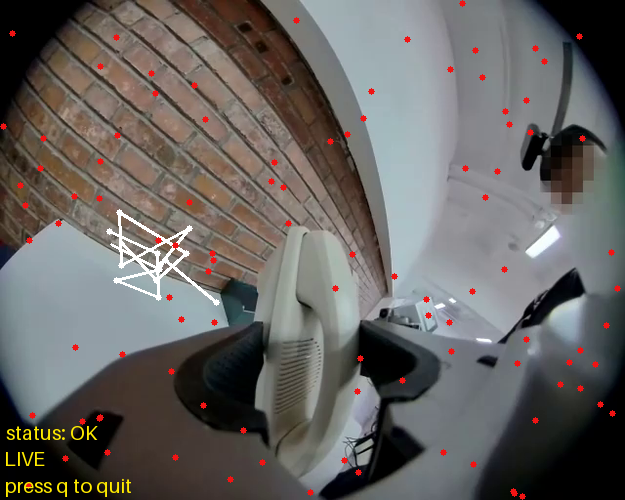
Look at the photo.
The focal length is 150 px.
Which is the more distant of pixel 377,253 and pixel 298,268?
Pixel 377,253
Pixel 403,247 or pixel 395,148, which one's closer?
Pixel 395,148
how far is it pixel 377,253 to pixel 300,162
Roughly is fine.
Roughly 1019 mm
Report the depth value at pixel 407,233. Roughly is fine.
Roughly 996 mm
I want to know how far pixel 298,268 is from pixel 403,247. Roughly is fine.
Roughly 1262 mm
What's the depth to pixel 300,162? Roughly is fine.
Roughly 428 mm
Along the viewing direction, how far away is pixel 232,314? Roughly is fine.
Roughly 393 mm
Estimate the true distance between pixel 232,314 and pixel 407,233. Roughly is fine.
Roughly 1179 mm
